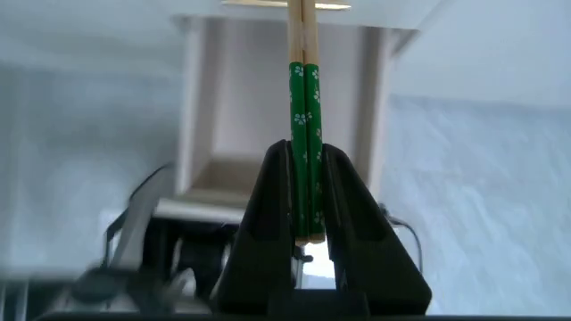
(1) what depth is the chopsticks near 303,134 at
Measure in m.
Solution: Approx. 0.12 meters.
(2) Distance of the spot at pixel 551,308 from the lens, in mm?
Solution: Approx. 1000 millimeters.
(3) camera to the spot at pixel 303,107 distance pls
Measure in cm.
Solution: Approx. 12 centimeters.
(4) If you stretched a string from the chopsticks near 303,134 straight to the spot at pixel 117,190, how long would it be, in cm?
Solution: Approx. 122 centimeters.
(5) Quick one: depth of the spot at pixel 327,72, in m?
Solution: Approx. 0.65 meters.
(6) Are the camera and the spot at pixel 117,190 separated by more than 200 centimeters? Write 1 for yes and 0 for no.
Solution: 0
